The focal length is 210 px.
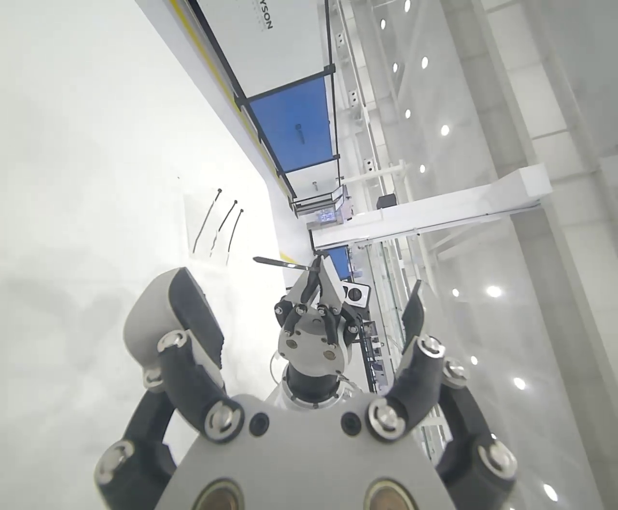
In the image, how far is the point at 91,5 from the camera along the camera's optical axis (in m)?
0.20

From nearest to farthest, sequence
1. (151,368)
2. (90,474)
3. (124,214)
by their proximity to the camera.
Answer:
(151,368) < (90,474) < (124,214)

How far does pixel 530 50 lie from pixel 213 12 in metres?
3.13

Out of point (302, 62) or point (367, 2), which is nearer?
point (302, 62)

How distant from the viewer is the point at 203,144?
14.62 inches

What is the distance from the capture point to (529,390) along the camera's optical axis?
105.04 inches

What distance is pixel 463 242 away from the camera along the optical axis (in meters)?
3.38

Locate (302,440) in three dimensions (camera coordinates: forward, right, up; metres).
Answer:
(0.053, 0.000, -0.045)

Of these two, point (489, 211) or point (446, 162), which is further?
point (446, 162)

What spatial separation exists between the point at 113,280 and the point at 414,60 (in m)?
5.16

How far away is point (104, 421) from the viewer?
0.532 ft

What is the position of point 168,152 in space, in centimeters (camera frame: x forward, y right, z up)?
(28.2, -17.4, 13.7)

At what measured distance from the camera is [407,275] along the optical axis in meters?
4.29

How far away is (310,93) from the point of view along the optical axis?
1.82 metres

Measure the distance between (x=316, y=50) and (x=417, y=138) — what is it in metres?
3.06

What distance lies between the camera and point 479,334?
10.884 ft

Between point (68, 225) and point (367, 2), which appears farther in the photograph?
point (367, 2)

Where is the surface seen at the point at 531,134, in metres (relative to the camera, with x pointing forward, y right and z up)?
(2.159, 2.319, 1.234)

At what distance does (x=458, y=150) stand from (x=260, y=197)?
3685 millimetres

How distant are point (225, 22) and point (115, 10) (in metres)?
1.68

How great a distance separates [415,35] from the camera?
350.1 cm

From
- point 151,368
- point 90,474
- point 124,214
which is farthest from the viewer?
point 124,214

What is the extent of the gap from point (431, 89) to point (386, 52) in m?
1.46
